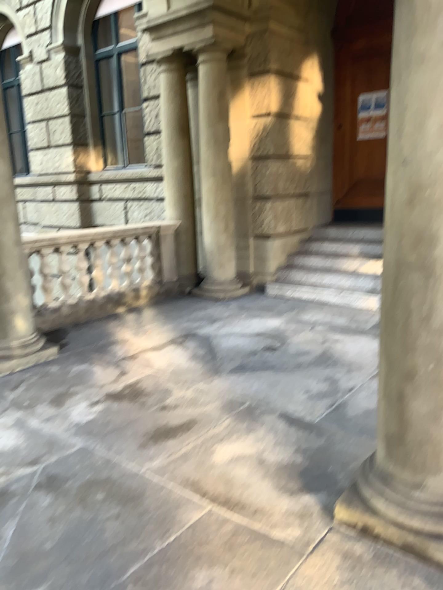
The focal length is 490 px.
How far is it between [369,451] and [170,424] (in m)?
1.18

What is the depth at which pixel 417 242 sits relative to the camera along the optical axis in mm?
1764

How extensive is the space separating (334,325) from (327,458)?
7.68 feet

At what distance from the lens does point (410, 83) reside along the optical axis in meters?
1.71

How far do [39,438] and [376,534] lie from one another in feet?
6.43

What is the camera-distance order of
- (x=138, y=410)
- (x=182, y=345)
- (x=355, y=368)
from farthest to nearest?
(x=182, y=345)
(x=355, y=368)
(x=138, y=410)

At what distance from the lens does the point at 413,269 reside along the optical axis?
5.92 ft

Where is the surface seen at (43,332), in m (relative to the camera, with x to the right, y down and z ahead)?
(-1.77, 0.44, 4.91)

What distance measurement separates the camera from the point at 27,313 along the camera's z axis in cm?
427

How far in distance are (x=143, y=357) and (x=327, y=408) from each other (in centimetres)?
173

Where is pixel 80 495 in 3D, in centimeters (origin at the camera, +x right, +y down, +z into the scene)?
(-67, 100, 236)

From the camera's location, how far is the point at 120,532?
210 cm

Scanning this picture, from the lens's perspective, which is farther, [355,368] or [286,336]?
[286,336]

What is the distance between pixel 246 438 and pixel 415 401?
3.99ft

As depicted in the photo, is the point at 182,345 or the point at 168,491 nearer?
the point at 168,491

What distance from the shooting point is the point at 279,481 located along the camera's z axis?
2.42m

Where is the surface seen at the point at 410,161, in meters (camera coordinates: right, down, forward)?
(0.67, -0.45, 1.73)

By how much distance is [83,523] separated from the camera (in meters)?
2.17

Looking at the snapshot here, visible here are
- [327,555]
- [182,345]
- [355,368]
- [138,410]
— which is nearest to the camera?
[327,555]

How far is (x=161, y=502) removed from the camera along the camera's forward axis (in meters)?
2.29

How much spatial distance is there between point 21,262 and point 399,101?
3412mm

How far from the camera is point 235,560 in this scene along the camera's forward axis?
75.4 inches

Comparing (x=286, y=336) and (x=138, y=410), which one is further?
(x=286, y=336)
